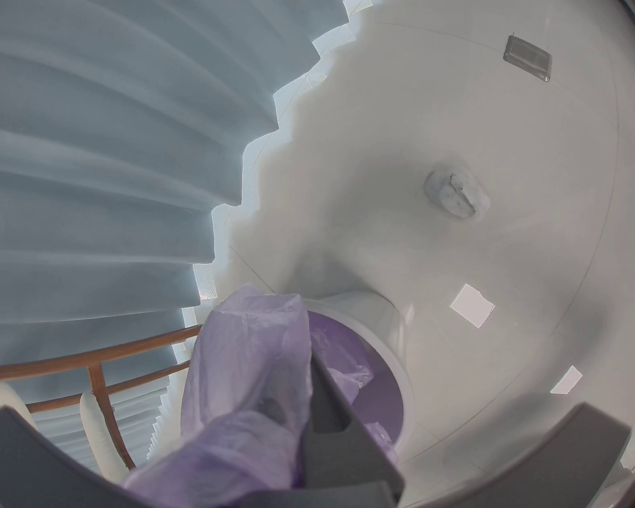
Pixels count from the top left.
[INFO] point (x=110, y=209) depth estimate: 29.7 centimetres
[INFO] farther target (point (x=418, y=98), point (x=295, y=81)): point (x=295, y=81)
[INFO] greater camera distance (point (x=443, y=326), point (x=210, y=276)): point (x=210, y=276)
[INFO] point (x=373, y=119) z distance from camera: 38.9 centimetres
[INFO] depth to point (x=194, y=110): 33.1 centimetres
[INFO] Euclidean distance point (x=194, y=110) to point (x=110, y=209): 27.2 centimetres
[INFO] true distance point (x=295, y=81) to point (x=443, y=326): 67.3 centimetres
